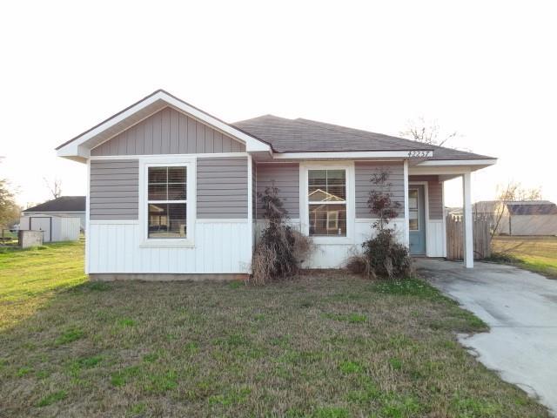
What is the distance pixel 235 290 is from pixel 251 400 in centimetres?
393

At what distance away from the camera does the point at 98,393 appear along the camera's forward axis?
8.96 feet

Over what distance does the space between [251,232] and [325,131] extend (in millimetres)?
3786

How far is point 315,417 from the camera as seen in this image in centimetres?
233

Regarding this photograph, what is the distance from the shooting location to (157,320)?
457 centimetres

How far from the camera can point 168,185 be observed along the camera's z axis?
7.48 m

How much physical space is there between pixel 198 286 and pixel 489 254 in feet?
29.6

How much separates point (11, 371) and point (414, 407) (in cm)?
354

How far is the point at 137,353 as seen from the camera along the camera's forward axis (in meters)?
3.51

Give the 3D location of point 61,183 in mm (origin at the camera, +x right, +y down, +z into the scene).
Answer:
(-35535, -4201, 55281)

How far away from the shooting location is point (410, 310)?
4977 mm

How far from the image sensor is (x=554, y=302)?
554cm

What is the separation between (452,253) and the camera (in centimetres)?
1062

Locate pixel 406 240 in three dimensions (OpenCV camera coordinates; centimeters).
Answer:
(299, 74, 787)

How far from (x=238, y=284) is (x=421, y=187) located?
6949mm

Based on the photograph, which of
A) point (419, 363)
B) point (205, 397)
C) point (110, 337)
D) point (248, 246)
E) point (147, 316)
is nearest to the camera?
point (205, 397)

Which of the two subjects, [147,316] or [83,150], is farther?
[83,150]

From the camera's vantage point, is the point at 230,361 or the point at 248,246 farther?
the point at 248,246

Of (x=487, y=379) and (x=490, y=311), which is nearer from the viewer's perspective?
(x=487, y=379)

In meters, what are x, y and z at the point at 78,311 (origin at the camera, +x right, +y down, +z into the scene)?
(-3.04, 1.56, 5.15)

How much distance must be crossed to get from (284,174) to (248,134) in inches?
66.4

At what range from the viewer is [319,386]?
2.76m

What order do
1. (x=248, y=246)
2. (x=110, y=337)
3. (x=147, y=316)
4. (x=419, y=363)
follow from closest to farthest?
(x=419, y=363) → (x=110, y=337) → (x=147, y=316) → (x=248, y=246)
